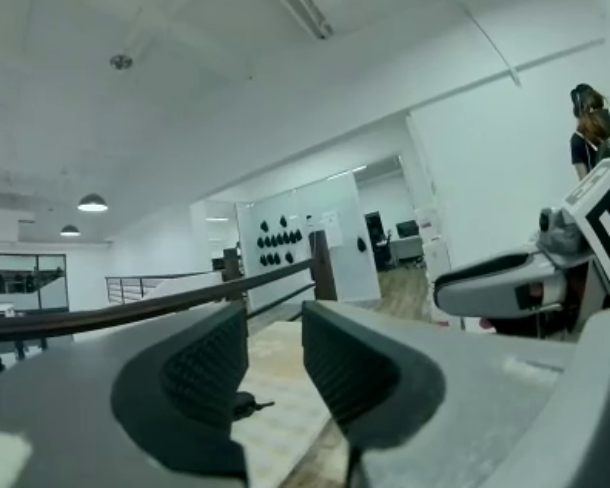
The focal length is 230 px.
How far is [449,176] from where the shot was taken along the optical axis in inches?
71.61

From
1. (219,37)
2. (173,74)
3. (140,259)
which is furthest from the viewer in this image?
(140,259)

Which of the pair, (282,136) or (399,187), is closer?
(282,136)

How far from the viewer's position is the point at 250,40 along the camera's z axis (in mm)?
2051

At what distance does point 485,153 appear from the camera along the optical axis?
5.387 feet

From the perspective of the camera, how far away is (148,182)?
369.9 cm

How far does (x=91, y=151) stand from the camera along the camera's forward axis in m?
2.763

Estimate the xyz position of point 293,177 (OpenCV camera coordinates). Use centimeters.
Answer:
(-21.4, -130.9, 449.6)

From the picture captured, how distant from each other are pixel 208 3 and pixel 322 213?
147.32 inches

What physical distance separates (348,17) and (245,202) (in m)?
4.077

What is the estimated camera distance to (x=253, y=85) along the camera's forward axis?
2.530m

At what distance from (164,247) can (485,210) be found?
4.883m

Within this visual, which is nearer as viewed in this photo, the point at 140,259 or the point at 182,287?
the point at 182,287

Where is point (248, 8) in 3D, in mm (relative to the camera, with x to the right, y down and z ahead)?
(-508, -2404, 1573)

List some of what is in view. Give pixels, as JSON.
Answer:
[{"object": "case", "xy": [242, 407]}]

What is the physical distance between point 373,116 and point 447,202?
1032 millimetres

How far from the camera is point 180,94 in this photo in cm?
258.5

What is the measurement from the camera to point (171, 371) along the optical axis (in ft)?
0.223
